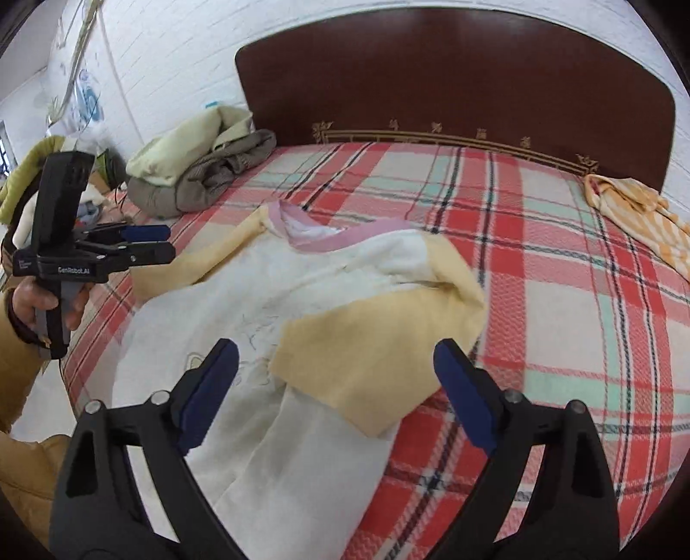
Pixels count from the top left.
Depth estimate for the spot at pixel <312, 388>, please.
6.0 inches
The spot at pixel <412, 334> nearer to the lens than the spot at pixel <199, 350>? (Y/N)
Y
Estimate the camera's range to the spot at pixel <268, 434>.
5.3 inches
From this vantage point, how far off is the spot at pixel <253, 246>?
10.5 inches
